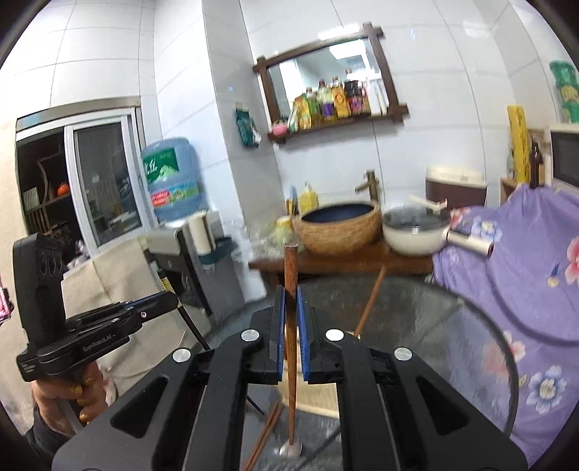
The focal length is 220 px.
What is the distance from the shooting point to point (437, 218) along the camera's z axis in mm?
670

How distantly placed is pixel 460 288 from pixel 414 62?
41.10 inches

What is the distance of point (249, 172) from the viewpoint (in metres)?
1.069

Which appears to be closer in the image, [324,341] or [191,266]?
[324,341]

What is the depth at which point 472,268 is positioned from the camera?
53.8 centimetres

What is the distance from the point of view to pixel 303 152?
1194 millimetres

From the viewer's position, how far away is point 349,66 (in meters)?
0.894

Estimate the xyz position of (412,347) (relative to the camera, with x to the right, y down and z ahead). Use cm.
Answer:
(26.2, 24.1, 37.7)

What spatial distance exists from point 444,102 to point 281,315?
1.211m

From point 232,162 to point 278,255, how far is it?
47.7 cm

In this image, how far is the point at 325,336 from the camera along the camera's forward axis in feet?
0.255

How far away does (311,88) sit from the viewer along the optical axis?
0.975 meters

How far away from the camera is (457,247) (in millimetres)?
597

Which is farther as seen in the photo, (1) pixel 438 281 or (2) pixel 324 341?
(1) pixel 438 281

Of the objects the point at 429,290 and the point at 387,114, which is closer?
the point at 429,290

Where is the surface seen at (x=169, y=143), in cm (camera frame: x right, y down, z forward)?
(-54.0, -41.0, 84.4)

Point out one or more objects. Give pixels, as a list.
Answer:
- spoon (290, 449)
- reddish-brown wooden chopstick (290, 326)
- round textured-glass table (434, 319)

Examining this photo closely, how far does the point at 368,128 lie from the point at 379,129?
0.060 metres
